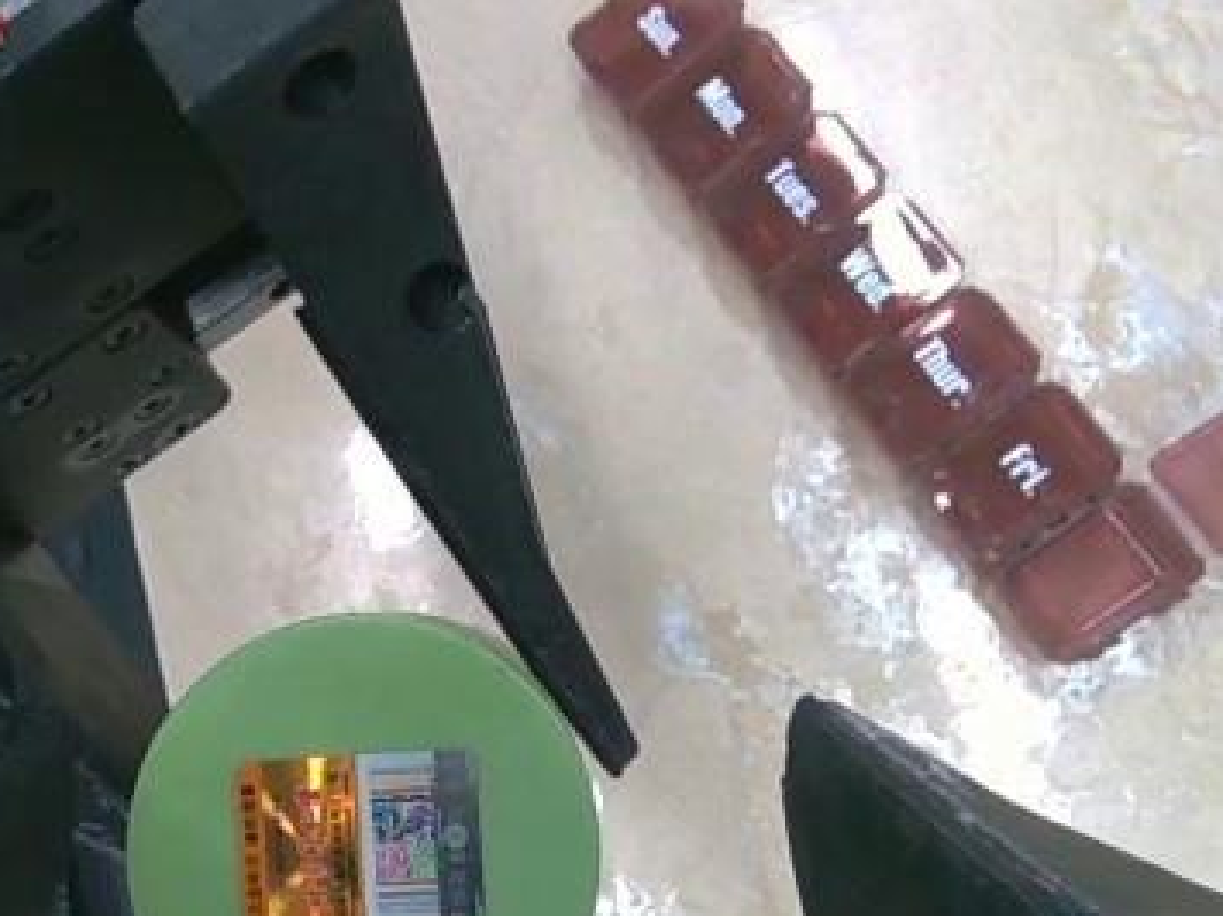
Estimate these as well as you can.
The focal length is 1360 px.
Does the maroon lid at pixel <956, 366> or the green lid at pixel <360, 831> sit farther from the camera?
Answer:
maroon lid
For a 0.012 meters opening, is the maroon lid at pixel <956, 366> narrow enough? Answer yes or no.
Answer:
No.
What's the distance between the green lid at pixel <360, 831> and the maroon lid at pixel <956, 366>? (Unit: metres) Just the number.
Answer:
0.228
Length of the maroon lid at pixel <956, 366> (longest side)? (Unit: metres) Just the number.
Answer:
0.039
